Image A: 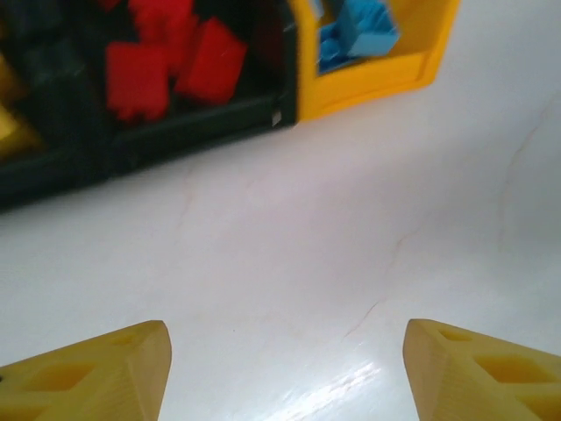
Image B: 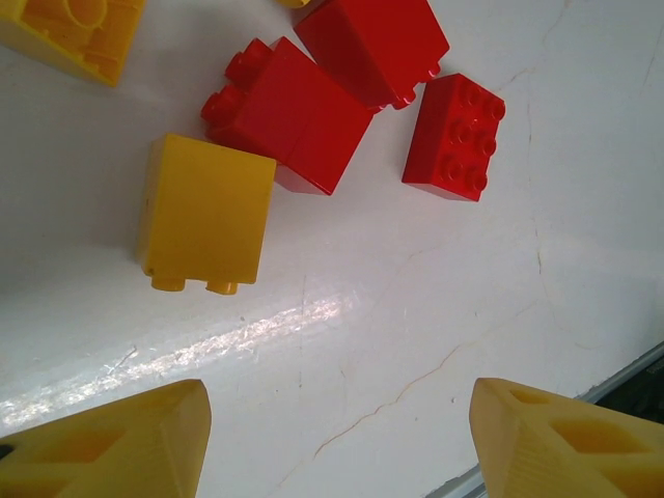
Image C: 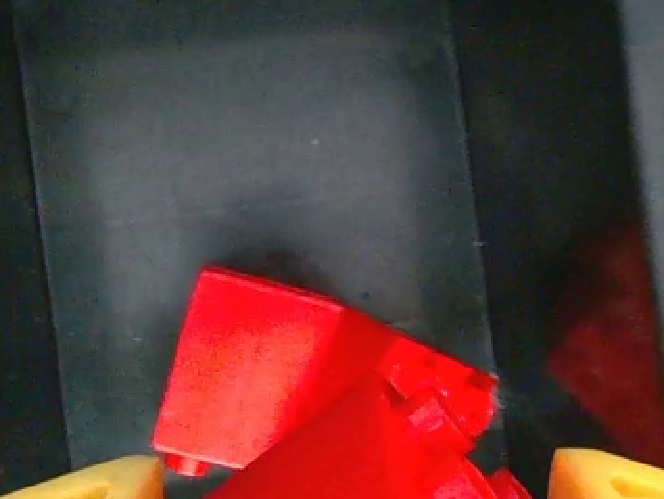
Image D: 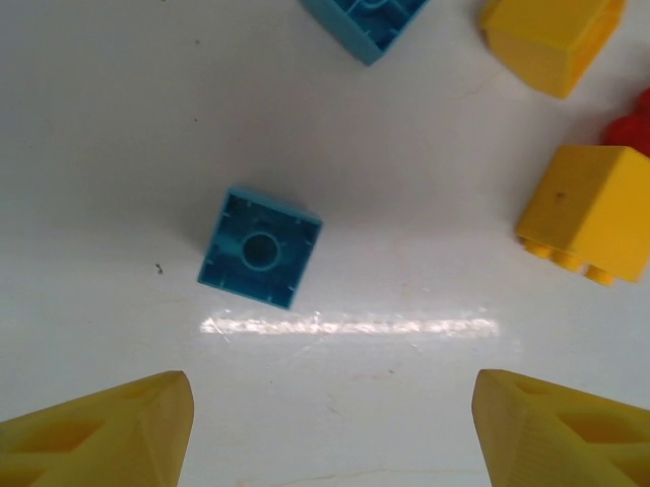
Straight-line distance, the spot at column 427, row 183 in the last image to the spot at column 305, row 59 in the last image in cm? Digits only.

6.3

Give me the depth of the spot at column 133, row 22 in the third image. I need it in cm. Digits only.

16.7

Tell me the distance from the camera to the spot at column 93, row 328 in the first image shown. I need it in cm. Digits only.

20.9

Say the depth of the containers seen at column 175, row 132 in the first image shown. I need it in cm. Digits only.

19.6

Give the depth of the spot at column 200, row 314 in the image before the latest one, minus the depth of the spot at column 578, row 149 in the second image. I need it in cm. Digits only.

-9.7

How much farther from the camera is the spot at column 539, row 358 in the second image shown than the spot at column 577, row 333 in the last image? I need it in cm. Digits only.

8.9

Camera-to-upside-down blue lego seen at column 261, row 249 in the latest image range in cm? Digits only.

12.8

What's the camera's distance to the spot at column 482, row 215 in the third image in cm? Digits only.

17.1

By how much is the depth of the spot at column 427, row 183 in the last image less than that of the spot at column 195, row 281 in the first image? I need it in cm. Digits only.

7.7

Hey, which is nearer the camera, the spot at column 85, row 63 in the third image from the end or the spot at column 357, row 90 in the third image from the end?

spot at column 85, row 63 in the third image from the end

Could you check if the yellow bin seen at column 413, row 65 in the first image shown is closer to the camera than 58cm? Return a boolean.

True

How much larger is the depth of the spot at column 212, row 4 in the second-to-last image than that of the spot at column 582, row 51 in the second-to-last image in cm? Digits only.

5.4

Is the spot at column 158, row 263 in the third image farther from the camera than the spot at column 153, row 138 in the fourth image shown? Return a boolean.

True

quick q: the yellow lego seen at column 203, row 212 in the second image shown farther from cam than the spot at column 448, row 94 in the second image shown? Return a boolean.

False

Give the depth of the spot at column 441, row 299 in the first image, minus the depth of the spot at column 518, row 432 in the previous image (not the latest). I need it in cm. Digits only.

11.0

